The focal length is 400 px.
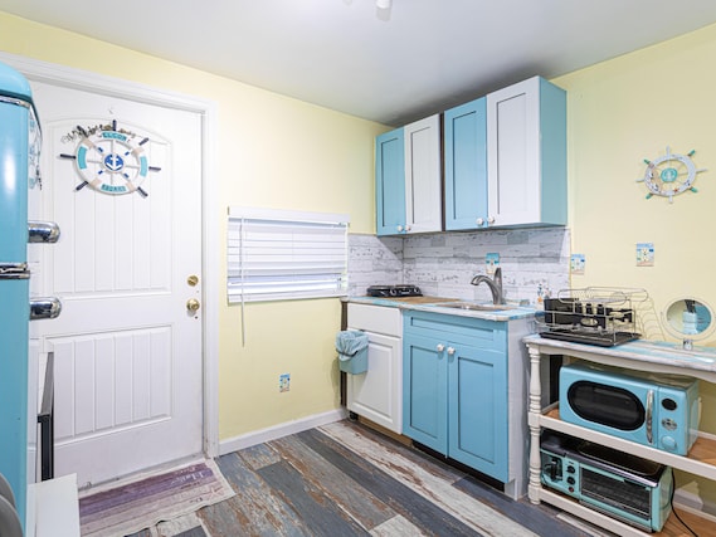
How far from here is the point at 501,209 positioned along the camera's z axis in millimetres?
2370

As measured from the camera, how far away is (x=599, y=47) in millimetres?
2096

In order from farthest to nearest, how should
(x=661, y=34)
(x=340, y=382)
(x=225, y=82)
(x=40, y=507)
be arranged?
(x=340, y=382), (x=225, y=82), (x=661, y=34), (x=40, y=507)

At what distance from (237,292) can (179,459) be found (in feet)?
3.36

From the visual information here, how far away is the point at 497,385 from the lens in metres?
2.04

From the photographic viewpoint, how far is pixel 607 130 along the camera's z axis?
2241 mm

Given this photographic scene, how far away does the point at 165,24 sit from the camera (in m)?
1.90

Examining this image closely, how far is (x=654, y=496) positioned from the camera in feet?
5.44

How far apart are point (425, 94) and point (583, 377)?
1.97 m

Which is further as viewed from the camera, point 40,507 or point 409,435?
point 409,435

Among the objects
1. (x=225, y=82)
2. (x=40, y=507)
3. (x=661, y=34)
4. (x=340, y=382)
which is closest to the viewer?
(x=40, y=507)

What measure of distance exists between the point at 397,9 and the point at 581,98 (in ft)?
4.10

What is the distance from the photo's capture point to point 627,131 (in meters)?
2.17

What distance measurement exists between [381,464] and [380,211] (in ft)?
5.87

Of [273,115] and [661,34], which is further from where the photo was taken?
[273,115]

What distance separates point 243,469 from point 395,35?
2462mm

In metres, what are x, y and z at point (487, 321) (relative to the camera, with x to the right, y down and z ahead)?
(0.66, 0.27, 2.06)

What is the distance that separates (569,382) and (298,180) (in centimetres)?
201

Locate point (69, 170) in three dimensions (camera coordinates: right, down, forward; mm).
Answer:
(-1455, -496, 2016)

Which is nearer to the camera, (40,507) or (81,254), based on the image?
(40,507)

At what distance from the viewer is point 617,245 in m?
2.21

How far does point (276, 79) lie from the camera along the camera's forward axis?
8.11 ft

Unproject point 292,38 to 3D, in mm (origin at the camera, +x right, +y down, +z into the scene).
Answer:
(-328, -1153, 2015)
